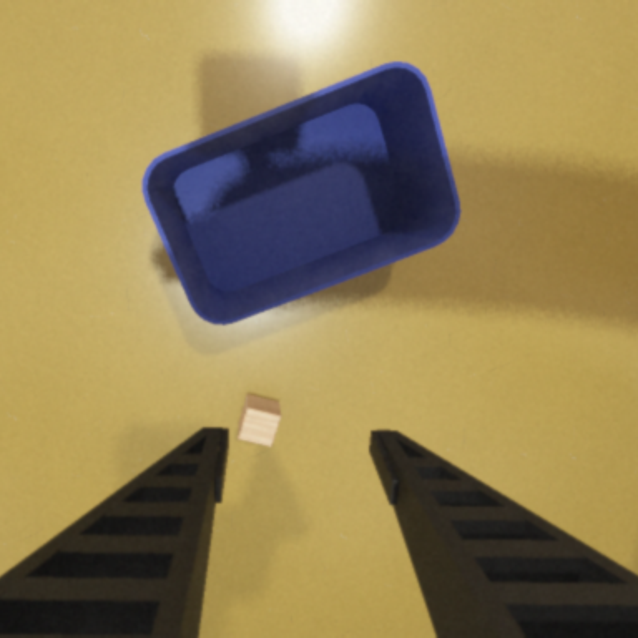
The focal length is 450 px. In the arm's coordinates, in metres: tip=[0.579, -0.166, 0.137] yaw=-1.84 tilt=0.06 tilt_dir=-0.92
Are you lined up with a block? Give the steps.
Block: pixel (260, 421)
Going straight down, the gripper lands at: (269, 299)
Offset right in the picture ~ -0.005 m
Offset up in the picture ~ -0.070 m
Picture right, in the arm's axes = (cos(yaw), sin(yaw)) = (cos(-1.84), sin(-1.84)) = (-0.266, -0.964)
Picture up, in the arm's axes = (-sin(yaw), cos(yaw)) = (0.964, -0.266)
Move = offset right * picture right + offset up * picture up = -0.005 * (-0.266, -0.964) + (-0.070) * (0.964, -0.266) = (-0.066, 0.023) m
New position = tip + move = (0.579, -0.166) + (-0.066, 0.023) = (0.513, -0.143) m
Length of the move = sqrt((-0.066)**2 + 0.023**2) = 0.070 m
Lined up (within 0.02 m)? 0.070 >= 0.02, so no
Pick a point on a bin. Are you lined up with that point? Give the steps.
Bin: pixel (306, 195)
Going straight down, the gripper lands at: (269, 299)
Offset right in the picture ~ 0.020 m
Offset up in the picture ~ 0.062 m
Picture right, in the arm's axes = (cos(yaw), sin(yaw)) = (cos(-1.84), sin(-1.84)) = (-0.266, -0.964)
Picture up, in the arm's axes = (-sin(yaw), cos(yaw)) = (0.964, -0.266)
Move = offset right * picture right + offset up * picture up = 0.020 * (-0.266, -0.964) + 0.062 * (0.964, -0.266) = (0.054, -0.036) m
New position = tip + move = (0.579, -0.166) + (0.054, -0.036) = (0.633, -0.202) m
Length of the move = sqrt(0.054**2 + (-0.036)**2) = 0.065 m
Lined up (within 0.02 m)? 0.065 >= 0.02, so no
